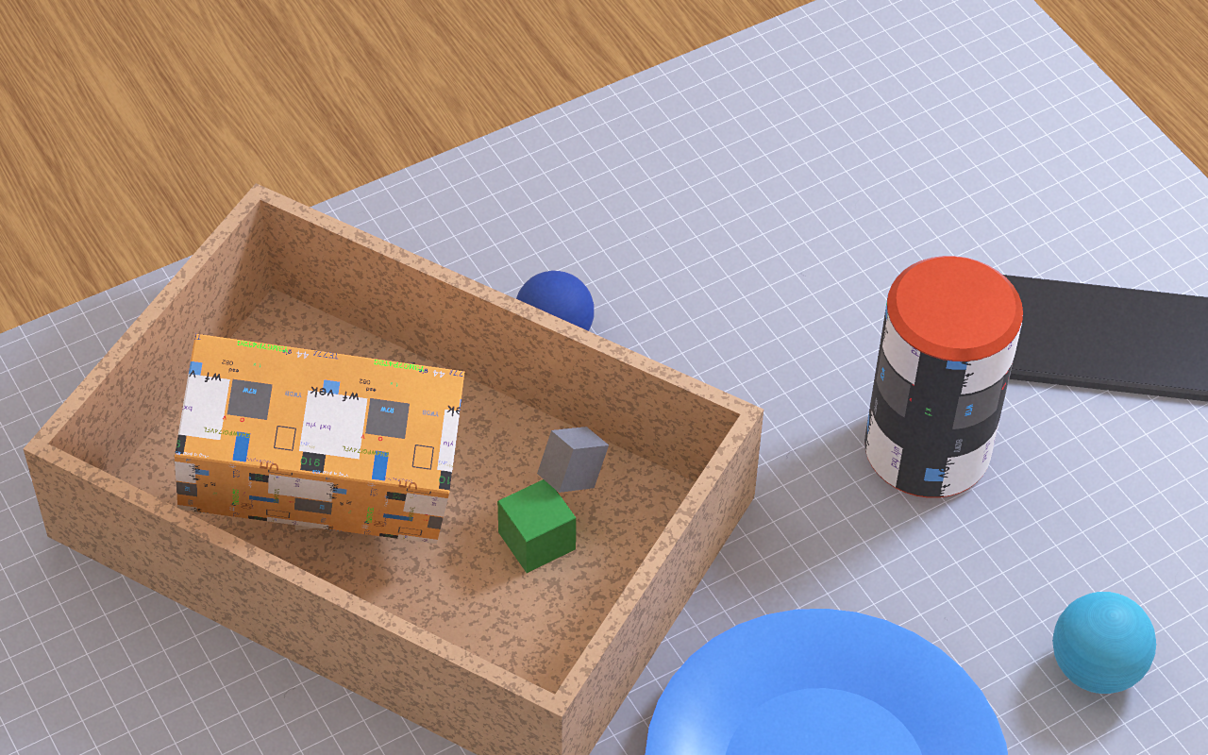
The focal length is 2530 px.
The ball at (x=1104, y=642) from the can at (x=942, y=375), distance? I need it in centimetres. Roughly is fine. Approximately 15 cm
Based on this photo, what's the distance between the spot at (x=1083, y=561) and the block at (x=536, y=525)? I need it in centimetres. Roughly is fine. Approximately 28 cm
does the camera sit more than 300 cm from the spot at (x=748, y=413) No
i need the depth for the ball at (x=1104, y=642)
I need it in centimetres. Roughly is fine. Approximately 120 cm
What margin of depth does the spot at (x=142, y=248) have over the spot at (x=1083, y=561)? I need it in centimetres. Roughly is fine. Approximately 97 cm
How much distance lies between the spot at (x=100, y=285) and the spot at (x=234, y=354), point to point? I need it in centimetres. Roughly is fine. Approximately 107 cm
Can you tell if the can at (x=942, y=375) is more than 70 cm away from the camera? Yes
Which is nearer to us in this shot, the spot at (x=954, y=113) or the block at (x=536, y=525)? The block at (x=536, y=525)
